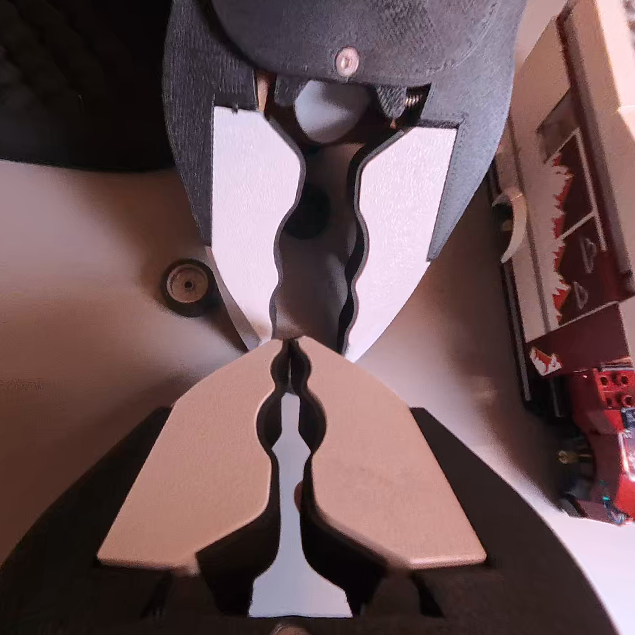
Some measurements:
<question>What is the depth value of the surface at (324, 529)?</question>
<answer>2.6 in.</answer>
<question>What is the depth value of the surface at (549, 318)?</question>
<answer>6.5 in.</answer>
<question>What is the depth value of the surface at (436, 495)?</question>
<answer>2.8 in.</answer>
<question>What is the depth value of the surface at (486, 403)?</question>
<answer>7.1 in.</answer>
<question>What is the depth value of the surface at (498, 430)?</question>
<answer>6.9 in.</answer>
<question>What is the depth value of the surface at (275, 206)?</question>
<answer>5.2 in.</answer>
